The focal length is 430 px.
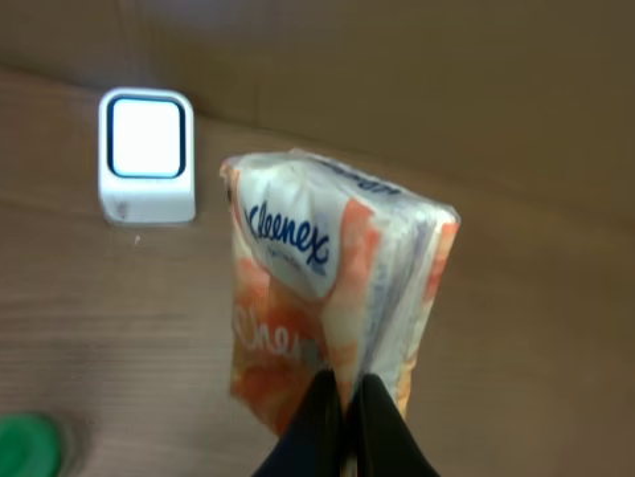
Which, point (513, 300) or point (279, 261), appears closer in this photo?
point (279, 261)

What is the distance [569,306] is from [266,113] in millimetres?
485

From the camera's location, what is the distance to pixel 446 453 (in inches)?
18.15

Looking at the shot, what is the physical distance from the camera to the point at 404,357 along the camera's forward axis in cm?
10.1

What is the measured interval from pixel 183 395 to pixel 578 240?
0.59 meters

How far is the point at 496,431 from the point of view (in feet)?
1.59

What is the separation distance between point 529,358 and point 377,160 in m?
0.32

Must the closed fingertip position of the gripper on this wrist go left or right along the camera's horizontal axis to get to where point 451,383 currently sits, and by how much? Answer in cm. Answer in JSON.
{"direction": "right", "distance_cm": 15.1}

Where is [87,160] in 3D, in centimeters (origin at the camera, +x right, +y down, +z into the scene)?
(-25.6, -8.7, 50.1)

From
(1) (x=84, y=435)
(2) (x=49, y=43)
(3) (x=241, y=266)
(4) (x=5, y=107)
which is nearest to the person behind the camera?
(3) (x=241, y=266)

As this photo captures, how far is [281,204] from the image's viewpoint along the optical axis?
0.10 metres

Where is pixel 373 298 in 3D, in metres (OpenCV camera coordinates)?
(0.012, 0.012, 0.086)

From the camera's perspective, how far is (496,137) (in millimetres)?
475

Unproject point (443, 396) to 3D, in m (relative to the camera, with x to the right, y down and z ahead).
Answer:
(0.147, 0.183, 0.486)

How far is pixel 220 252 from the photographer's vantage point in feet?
1.62

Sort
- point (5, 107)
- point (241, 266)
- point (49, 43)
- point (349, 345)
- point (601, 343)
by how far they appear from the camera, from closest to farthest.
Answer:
point (349, 345) < point (241, 266) < point (49, 43) < point (5, 107) < point (601, 343)

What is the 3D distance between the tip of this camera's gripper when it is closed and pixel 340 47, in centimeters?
37.2

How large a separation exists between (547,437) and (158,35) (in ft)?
2.03

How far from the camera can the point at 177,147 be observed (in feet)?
1.46

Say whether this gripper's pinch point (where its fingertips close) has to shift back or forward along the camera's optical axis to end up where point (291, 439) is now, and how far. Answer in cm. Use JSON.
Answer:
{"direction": "back", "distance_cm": 3.0}

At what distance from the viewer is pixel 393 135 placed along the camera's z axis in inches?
19.63

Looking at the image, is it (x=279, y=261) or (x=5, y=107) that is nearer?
(x=279, y=261)

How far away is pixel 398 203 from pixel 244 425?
399 millimetres

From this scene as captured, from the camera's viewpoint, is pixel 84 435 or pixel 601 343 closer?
pixel 84 435

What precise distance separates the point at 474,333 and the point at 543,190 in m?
0.22

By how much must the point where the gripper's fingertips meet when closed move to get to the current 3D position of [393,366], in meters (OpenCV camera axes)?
(0.010, -0.005, 0.004)

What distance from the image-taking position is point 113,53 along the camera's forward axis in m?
0.46
